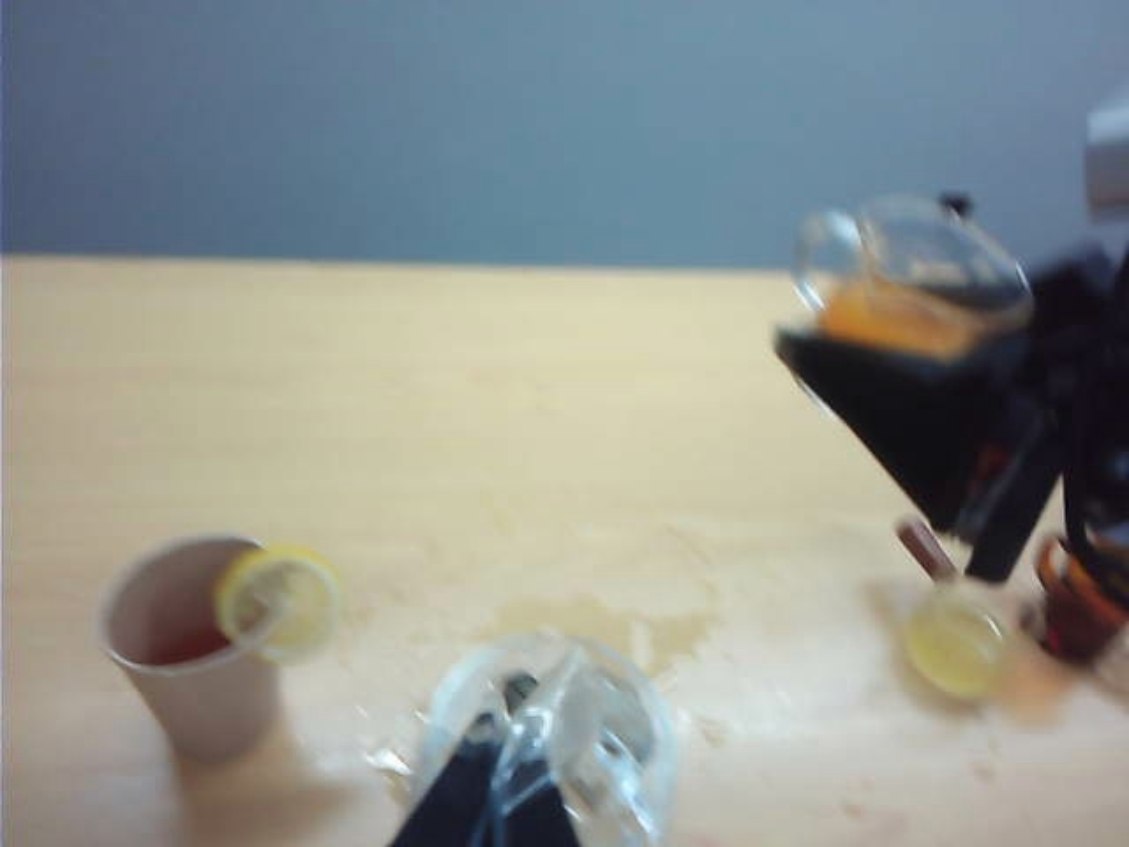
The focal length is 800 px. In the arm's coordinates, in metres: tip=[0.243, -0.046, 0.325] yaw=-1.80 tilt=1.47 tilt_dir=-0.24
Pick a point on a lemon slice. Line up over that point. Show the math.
Lemon slice: pixel (277, 602)
Where the gripper would land: below the picture
Gap right in the picture ≈ -0.110 m
Gap up in the picture ≈ 0.186 m
Picture right, in the arm's axes = (cos(yaw), sin(yaw)) = (cos(-1.80), sin(-1.80)) = (-0.227, -0.974)
Picture up, in the arm's axes = (-sin(yaw), cos(yaw)) = (0.974, -0.227)
Move = gap right * picture right + gap up * picture up = -0.110 * (-0.227, -0.974) + 0.186 * (0.974, -0.227) = (0.206, 0.065) m
New position = tip + move = (0.243, -0.046) + (0.206, 0.065) = (0.449, 0.019) m
Length of the move = sqrt(0.206^2 + 0.065^2) = 0.216 m
Lined up before moving (within 0.02 m)? 0.216 >= 0.02, so no
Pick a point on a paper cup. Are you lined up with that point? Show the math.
Paper cup: pixel (184, 644)
Where the gripper would land: below the picture
Gap right in the picture ≈ -0.166 m
Gap up in the picture ≈ 0.200 m
Picture right, in the arm's axes = (cos(yaw), sin(yaw)) = (cos(-1.80), sin(-1.80)) = (-0.227, -0.974)
Picture up, in the arm's axes = (-sin(yaw), cos(yaw)) = (0.974, -0.227)
Move = gap right * picture right + gap up * picture up = -0.166 * (-0.227, -0.974) + 0.200 * (0.974, -0.227) = (0.232, 0.116) m
New position = tip + move = (0.243, -0.046) + (0.232, 0.116) = (0.475, 0.070) m
Length of the move = sqrt(0.232^2 + 0.116^2) = 0.259 m
Lined up (within 0.02 m)? 0.259 >= 0.02, so no
